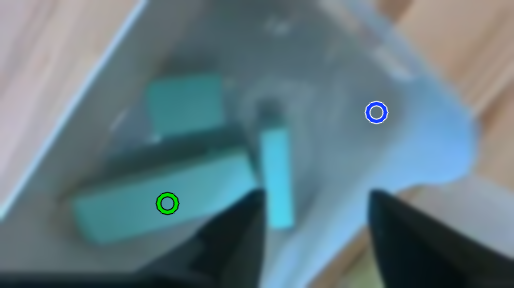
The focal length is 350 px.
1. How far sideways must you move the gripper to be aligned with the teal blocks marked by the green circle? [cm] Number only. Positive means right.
-8.2
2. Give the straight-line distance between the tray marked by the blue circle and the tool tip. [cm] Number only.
12.5
